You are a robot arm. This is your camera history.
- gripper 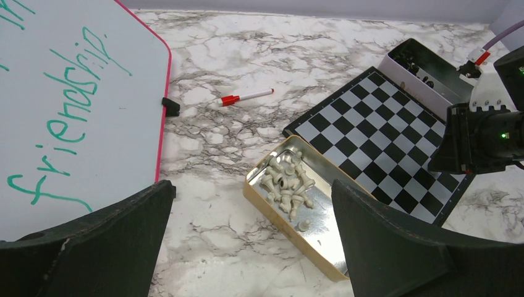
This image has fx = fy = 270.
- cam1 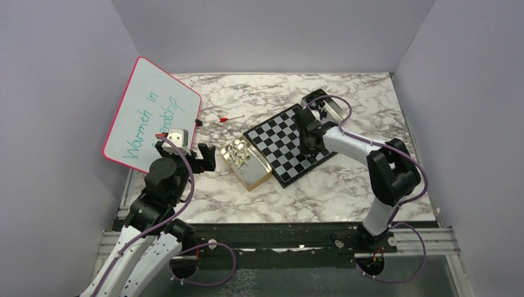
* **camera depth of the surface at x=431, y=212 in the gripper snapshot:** 17 inches
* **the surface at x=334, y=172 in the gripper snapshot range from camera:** 17 inches
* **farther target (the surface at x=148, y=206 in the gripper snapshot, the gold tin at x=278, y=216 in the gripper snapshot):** The gold tin at x=278, y=216 in the gripper snapshot
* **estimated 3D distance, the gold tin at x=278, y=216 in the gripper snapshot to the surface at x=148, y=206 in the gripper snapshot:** 10 inches
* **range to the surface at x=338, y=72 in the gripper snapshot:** 23 inches
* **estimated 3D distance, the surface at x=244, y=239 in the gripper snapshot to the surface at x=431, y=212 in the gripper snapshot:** 12 inches
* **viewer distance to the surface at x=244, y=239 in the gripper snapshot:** 15 inches
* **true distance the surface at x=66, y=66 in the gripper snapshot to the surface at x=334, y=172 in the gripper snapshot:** 15 inches
